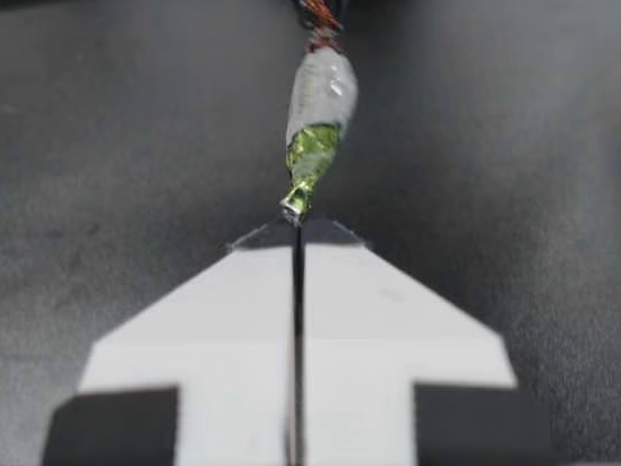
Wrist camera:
The spot at (x=59, y=138) closer than the spot at (x=567, y=411)? True or false?
=> false
Looking at this photo, what's the depth of the spot at (x=438, y=244)? Give it in inches. Roughly is fine. Number only.
=> 16
For this image, determine the depth of the spot at (x=218, y=113). Give it in inches. Roughly is fine. Number only.
=> 19
Depth reading at the spot at (x=355, y=14)? Give it in inches. Roughly is fine. Number only.
=> 21
What depth would a depth sensor at the camera report for the spot at (x=93, y=33)? Give it in inches. Roughly is fine. Number only.
=> 22
camera to the spot at (x=433, y=14) distance pls
Give it in inches. Roughly is fine. Number only.
=> 20
